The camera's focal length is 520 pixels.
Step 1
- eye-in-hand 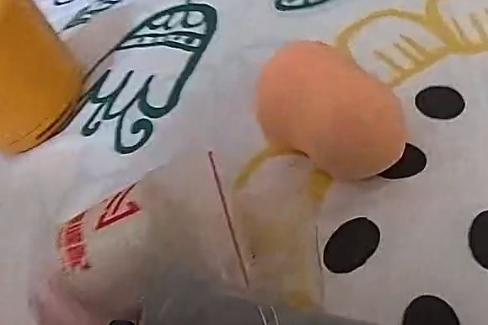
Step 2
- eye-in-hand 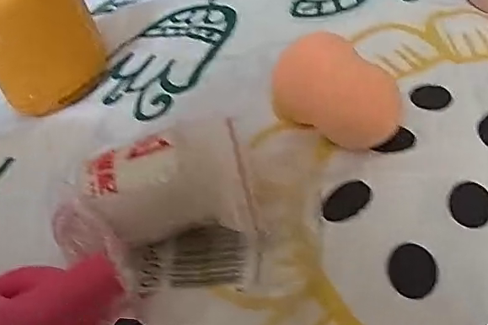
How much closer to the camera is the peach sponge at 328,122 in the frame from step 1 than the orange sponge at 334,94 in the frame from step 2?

28 mm

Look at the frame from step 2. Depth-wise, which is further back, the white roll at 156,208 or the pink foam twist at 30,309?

the white roll

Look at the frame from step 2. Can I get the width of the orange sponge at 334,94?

roughly 35 mm

